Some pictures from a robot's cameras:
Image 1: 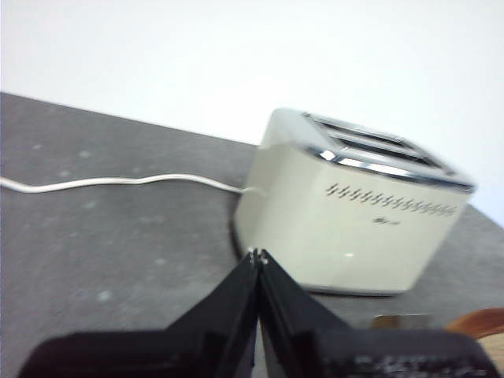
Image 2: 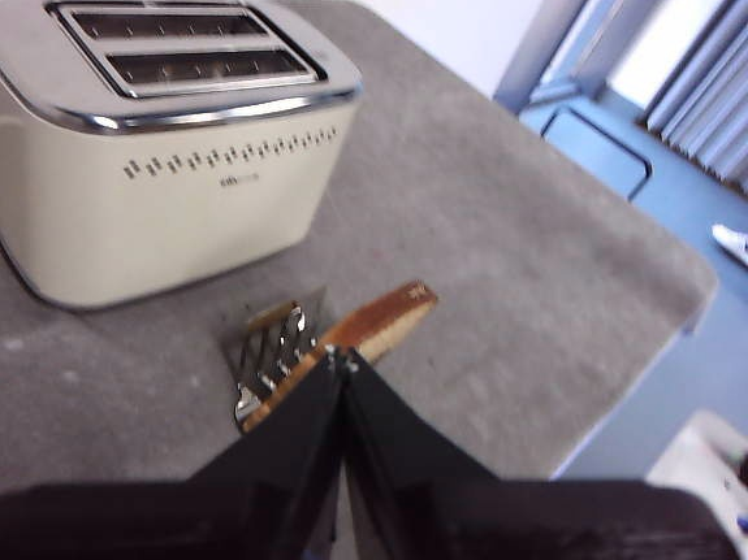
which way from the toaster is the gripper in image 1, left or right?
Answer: left
